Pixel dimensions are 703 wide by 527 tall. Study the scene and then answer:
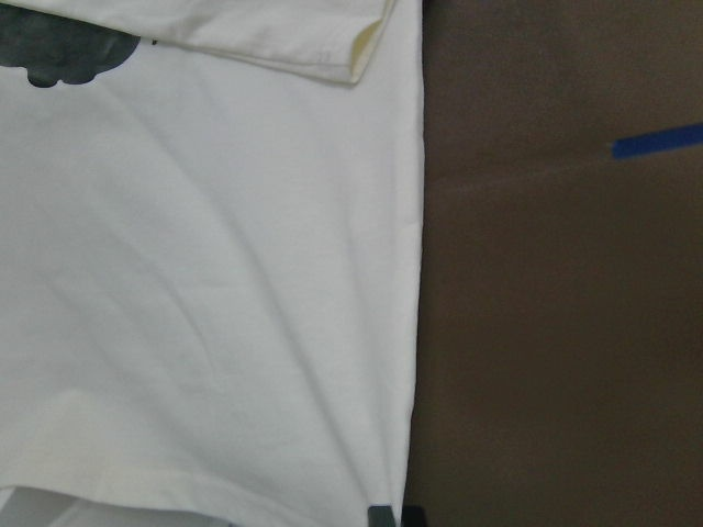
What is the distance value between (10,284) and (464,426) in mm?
300

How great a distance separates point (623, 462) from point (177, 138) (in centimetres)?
30.5

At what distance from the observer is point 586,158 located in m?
0.260

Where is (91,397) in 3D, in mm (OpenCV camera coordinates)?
(-175, 91, 340)

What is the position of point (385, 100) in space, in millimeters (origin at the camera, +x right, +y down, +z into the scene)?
(17, -88, 276)

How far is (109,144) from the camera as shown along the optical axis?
322 millimetres

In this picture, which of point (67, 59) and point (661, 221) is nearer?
point (661, 221)

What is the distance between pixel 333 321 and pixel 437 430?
0.080 m

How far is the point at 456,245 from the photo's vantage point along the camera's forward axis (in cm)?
26.3

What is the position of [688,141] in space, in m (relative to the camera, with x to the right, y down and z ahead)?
(0.165, -0.059, 0.249)

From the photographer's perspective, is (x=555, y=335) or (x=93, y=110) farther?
(x=93, y=110)

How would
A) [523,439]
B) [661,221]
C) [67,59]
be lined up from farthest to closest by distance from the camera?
[67,59] → [523,439] → [661,221]

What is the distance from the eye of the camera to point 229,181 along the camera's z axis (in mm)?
302

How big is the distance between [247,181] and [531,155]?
0.522 ft

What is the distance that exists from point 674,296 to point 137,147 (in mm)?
312

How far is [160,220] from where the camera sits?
309 mm

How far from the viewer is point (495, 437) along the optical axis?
0.873 feet

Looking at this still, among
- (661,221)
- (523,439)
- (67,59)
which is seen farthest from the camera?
(67,59)

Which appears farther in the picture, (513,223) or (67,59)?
(67,59)

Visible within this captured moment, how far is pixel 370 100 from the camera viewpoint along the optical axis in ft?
0.914

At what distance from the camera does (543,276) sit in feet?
0.838

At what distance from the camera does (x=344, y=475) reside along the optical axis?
25.5cm

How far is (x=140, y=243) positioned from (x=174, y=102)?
0.288 feet
